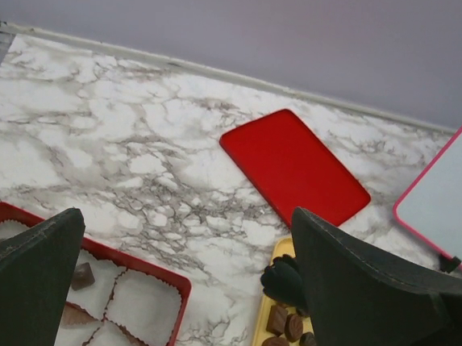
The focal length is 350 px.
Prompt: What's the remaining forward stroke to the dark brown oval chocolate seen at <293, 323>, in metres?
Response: Approximately 0.059 m.

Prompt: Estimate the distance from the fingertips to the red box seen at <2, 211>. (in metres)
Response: Estimated at 0.347 m.

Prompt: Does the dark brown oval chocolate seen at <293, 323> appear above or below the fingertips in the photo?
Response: The dark brown oval chocolate seen at <293, 323> appears below the fingertips in the photo.

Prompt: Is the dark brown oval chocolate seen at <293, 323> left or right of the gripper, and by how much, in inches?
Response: Close to 5.0 in to the right.

